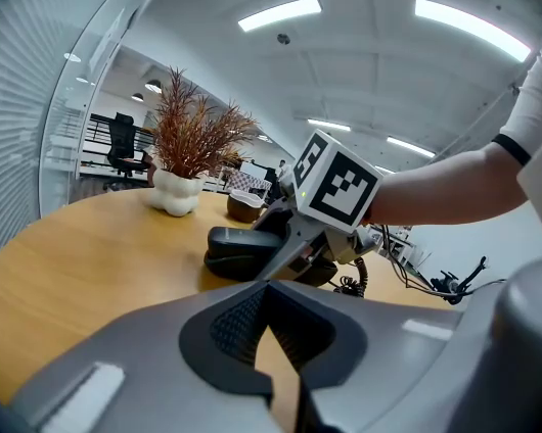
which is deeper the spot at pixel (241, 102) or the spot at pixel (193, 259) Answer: the spot at pixel (241, 102)
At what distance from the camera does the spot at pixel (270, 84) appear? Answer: around 3.43 m
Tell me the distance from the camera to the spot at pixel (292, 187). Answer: around 0.18 m
